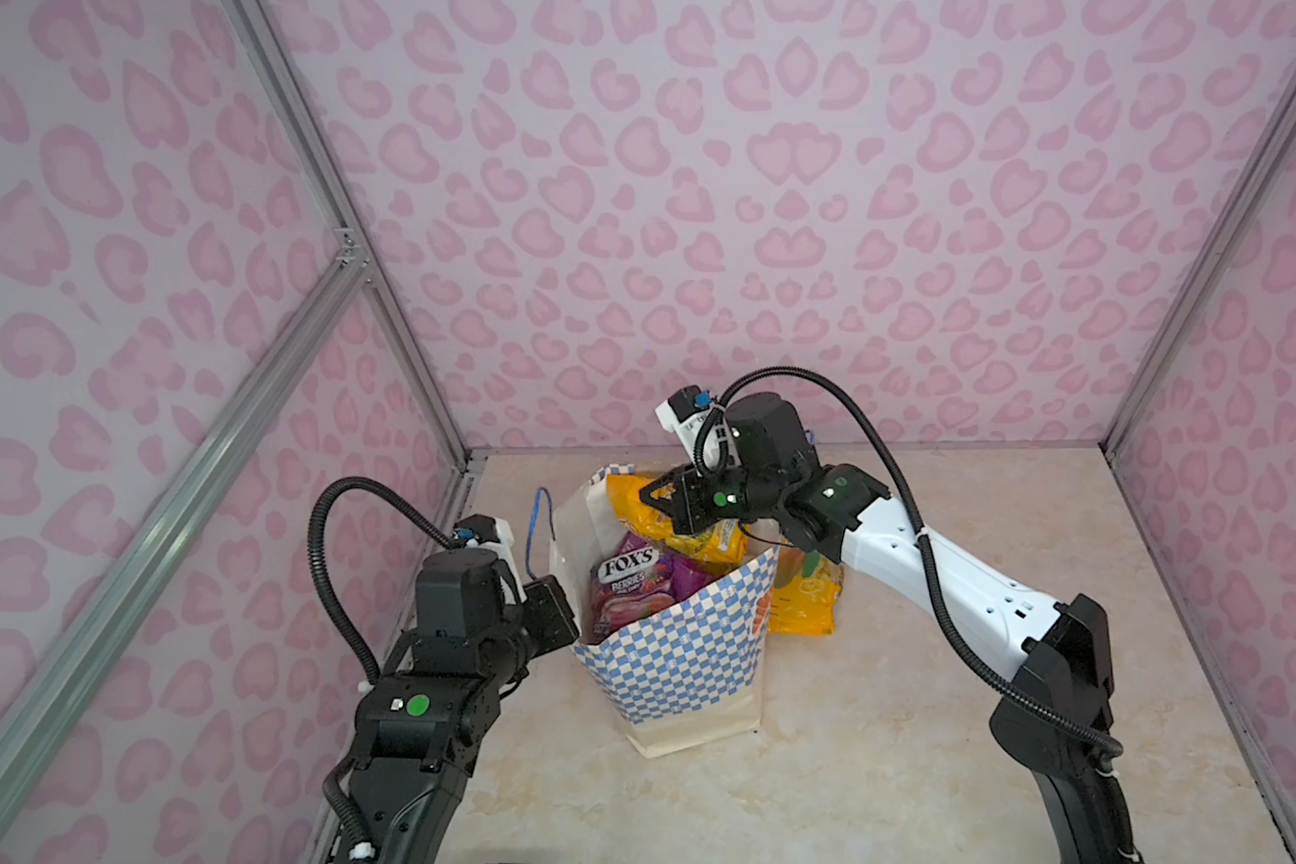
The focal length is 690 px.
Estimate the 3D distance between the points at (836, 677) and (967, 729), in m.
0.184
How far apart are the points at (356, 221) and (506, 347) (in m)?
0.258
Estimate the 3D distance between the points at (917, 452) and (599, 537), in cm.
60.7
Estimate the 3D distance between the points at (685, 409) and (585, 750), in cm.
47.3
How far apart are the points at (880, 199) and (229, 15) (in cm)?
76.2
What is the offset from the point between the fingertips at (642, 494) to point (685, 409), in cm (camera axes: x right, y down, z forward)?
5.7, -8.6, -7.8
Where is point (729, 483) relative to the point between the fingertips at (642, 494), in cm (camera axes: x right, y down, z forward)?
10.3, -0.9, -9.0
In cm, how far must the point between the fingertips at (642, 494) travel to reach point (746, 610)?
17.7
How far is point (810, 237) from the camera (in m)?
0.975
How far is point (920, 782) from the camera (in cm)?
86.2
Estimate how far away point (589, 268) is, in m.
1.001
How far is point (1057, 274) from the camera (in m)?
1.015
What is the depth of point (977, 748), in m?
0.897
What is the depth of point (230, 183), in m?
0.736
